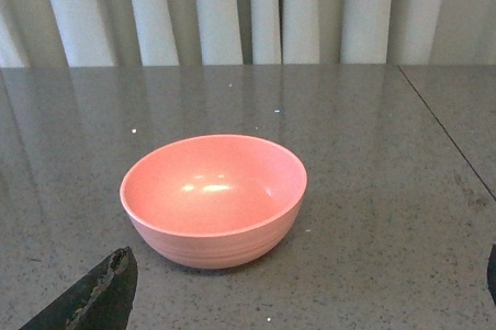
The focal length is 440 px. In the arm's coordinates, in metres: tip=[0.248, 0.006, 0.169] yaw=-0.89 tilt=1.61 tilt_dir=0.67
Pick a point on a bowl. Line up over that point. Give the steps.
Bowl: pixel (214, 192)
Going straight down, the gripper lands: below the picture
Error right in the picture ≈ -0.056 m
Error up in the picture ≈ 0.250 m
Picture right, in the arm's axes = (cos(yaw), sin(yaw)) = (cos(-0.89), sin(-0.89)) = (0.629, -0.777)
Picture up, in the arm's axes = (-sin(yaw), cos(yaw)) = (0.777, 0.629)
Move = error right × picture right + error up × picture up = -0.056 × (0.629, -0.777) + 0.250 × (0.777, 0.629) = (0.159, 0.201) m
Target = tip + move = (0.248, 0.006) + (0.159, 0.201) = (0.407, 0.207) m
Length of the move = √(0.159² + 0.201²) = 0.256 m
Already lined up (within 0.02 m)? 0.256 ≥ 0.02, so no
